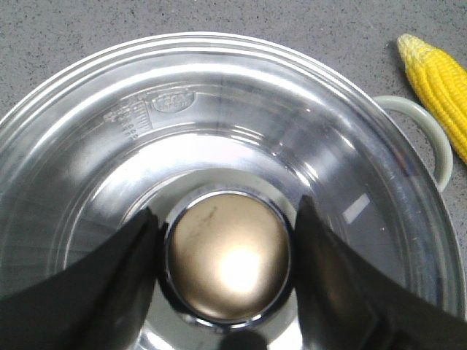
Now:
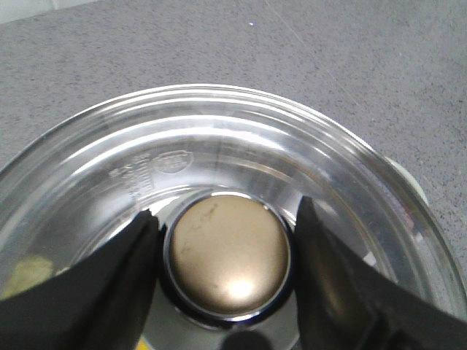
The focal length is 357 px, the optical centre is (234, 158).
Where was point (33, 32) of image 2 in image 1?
out of view
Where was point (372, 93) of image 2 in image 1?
[389, 14]
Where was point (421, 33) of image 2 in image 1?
out of view
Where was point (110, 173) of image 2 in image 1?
[105, 118]
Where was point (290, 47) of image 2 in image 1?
out of view
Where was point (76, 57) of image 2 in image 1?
out of view
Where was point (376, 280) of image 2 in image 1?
on the gripper
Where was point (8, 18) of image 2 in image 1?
out of view
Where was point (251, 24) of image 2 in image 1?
out of view
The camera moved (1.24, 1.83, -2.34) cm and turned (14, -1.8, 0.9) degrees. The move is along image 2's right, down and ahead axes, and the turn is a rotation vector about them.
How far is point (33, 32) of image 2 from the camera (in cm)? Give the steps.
In image 1: out of view, so can't triangulate
Depth by eye ≈ 46.3 cm
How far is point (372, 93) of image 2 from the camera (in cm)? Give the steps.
In image 1: (389, 14)
Lens distortion: small
Corrected for the turn = (389, 14) rotated by (-14, 1.8, -0.9) degrees = (390, 104)
Disparity in x = 390 - 372 = 18 px
Pixels from centre = 390 - 234 = 156 px
Depth = (focal length × move right - pixels from centre × move ahead) / disparity = (357 × 1.24 - 156 × (-2.34)) / 18 = (442.68 - (-365.04)) / 18 = 807.72 / 18 = 44.9 cm
